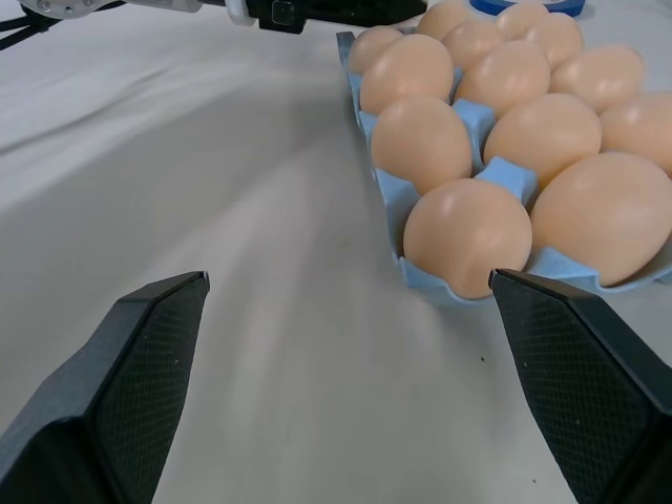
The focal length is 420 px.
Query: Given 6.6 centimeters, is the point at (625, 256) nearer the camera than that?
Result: no
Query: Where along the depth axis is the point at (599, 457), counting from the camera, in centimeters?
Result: around 6.4 centimeters
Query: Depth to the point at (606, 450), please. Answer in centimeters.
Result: around 6.2 centimeters
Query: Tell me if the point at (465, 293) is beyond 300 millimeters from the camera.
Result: no
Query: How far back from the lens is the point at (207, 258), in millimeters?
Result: around 179 millimeters
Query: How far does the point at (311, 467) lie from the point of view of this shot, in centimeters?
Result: around 11.5 centimeters
